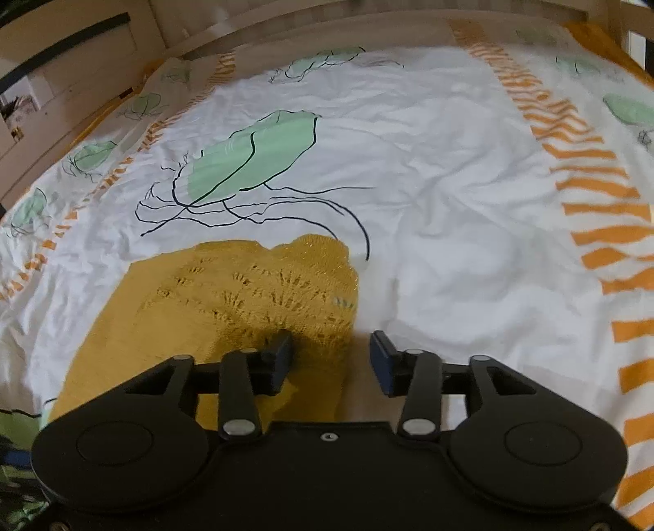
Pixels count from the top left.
The point at (126,220) and the point at (438,214) differ in depth, and the closer of them is the point at (438,214).
The point at (310,56) sits 746 mm from the camera.
Measured from the camera, the bed sheet at (442,213) is 205 mm away.
A string stretched from the bed sheet at (442,213) to the point at (482,123) would measure 164 mm.
The vector from the point at (581,171) to the point at (249,202) has a length of 323 mm.
The picture puts the point at (249,202) at a depth of 293 mm.
